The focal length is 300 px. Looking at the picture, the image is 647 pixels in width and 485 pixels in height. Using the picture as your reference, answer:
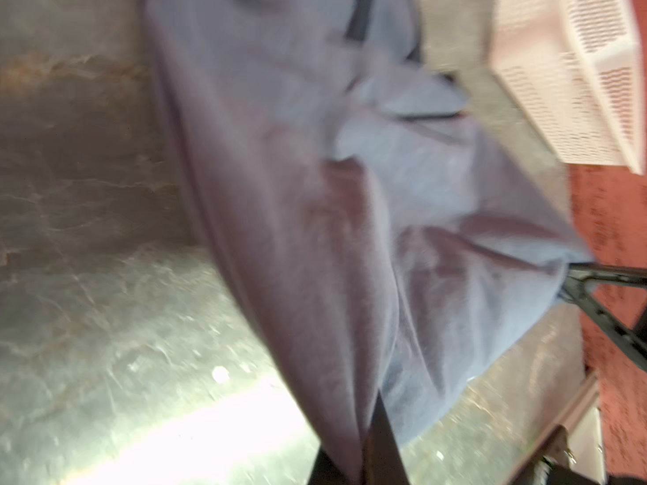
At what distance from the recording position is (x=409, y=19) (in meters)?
0.246

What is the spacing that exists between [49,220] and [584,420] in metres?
0.764

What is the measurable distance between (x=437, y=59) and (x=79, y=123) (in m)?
0.317

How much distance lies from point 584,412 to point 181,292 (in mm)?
702

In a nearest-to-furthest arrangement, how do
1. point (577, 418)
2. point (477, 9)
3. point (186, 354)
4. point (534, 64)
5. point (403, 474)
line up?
point (403, 474), point (186, 354), point (534, 64), point (477, 9), point (577, 418)

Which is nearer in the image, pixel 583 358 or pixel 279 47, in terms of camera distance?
pixel 279 47

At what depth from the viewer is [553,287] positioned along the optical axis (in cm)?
19.4

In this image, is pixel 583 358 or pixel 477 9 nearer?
pixel 477 9

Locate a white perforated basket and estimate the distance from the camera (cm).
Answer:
(579, 61), 28.9 cm

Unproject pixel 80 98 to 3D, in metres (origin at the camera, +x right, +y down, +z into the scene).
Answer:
(-0.114, -0.064, 0.153)

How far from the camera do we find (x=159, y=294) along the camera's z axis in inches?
6.61

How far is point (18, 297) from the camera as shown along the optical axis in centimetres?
14.2

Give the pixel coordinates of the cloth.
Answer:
[349,199]

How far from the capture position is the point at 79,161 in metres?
0.153

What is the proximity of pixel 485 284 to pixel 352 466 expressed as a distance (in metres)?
0.154

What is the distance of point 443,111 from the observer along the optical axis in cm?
27.8

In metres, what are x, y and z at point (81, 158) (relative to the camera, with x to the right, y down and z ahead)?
(-0.112, -0.037, 0.153)

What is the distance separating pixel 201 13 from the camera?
16.6cm

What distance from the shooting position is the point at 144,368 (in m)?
0.164
